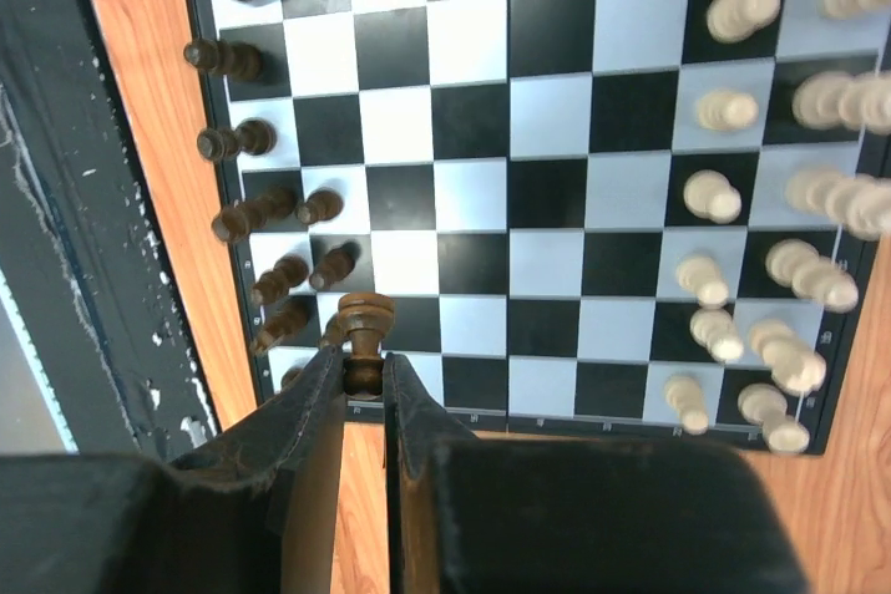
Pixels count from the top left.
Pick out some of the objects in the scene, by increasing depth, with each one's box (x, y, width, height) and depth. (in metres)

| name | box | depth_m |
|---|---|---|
| cream chess piece | [697, 88, 62, 44] | 0.183 |
| cream chess piece | [683, 171, 58, 53] | 0.198 |
| cream chess piece | [749, 319, 77, 77] | 0.199 |
| cream chess piece | [765, 239, 94, 74] | 0.203 |
| cream chess piece | [675, 255, 54, 53] | 0.213 |
| cream chess piece | [689, 309, 56, 53] | 0.221 |
| cream chess piece | [738, 384, 72, 71] | 0.229 |
| cream chess piece | [663, 375, 46, 60] | 0.240 |

